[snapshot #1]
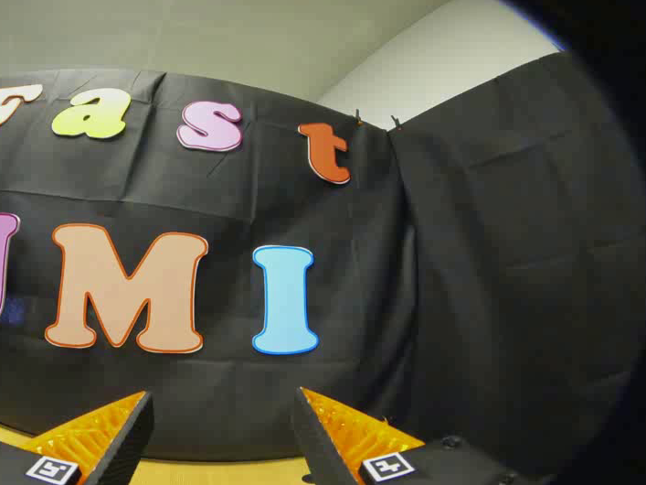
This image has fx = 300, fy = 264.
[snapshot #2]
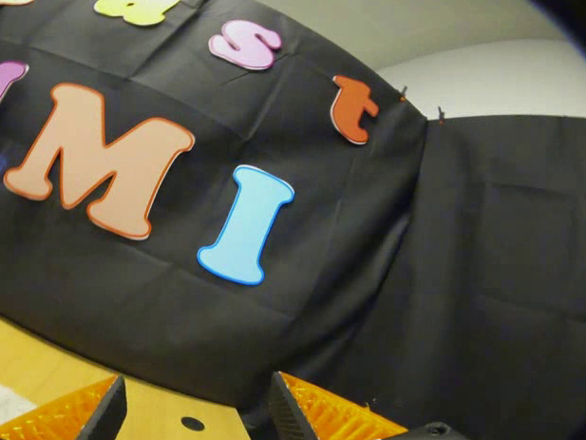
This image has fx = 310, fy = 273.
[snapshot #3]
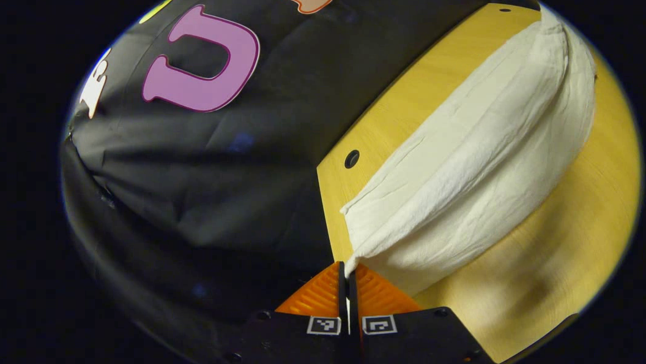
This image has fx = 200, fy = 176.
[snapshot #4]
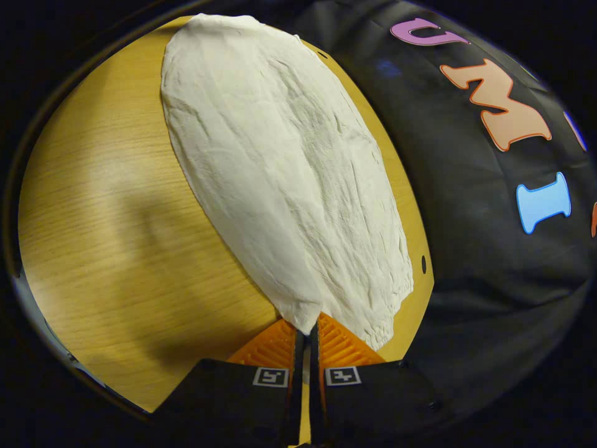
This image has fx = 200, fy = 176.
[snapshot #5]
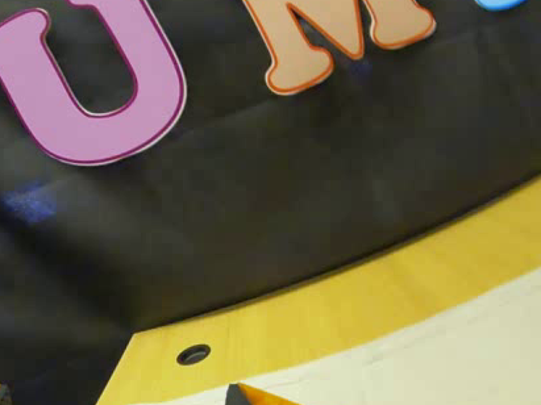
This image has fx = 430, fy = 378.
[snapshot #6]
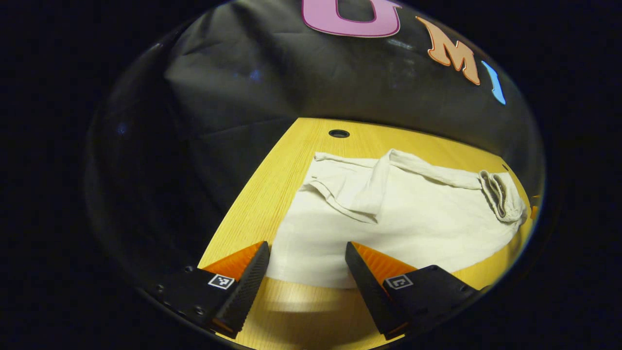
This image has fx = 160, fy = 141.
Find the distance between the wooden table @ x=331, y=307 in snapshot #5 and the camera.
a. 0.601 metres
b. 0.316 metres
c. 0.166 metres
a
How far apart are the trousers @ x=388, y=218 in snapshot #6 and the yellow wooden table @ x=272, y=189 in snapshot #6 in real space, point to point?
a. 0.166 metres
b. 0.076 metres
a
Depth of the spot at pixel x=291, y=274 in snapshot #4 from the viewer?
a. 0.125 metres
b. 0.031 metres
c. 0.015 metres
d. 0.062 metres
a
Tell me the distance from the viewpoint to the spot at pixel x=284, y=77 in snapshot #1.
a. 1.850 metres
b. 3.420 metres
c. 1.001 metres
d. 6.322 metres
a
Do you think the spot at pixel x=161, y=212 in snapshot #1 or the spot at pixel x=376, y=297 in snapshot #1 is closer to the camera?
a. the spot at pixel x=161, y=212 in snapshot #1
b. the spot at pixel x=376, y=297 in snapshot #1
a
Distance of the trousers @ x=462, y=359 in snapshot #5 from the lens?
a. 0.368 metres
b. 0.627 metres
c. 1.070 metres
a
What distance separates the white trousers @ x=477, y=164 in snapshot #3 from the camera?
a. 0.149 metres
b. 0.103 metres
b
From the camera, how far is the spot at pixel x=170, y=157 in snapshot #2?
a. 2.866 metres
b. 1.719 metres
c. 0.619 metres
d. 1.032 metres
c
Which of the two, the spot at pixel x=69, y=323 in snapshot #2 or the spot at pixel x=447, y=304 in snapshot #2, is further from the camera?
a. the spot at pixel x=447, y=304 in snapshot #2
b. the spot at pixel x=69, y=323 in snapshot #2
a
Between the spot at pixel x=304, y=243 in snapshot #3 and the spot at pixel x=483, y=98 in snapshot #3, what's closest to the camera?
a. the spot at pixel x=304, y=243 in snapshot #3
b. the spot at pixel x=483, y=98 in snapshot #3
b
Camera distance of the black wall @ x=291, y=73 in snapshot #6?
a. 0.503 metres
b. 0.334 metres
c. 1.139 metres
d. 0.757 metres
b
